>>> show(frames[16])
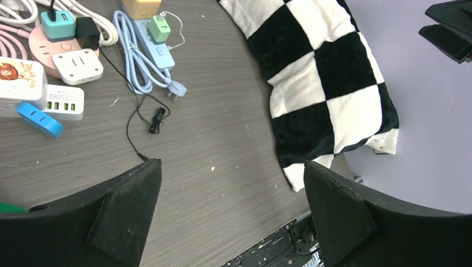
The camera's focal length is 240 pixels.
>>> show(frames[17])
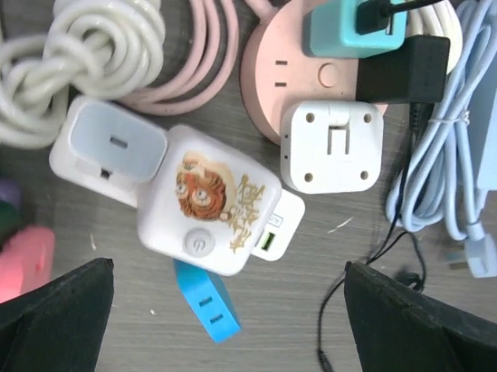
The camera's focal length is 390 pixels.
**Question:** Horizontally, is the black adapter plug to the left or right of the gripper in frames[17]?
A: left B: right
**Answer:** B

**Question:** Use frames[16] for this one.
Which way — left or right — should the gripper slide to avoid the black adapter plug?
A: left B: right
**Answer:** B

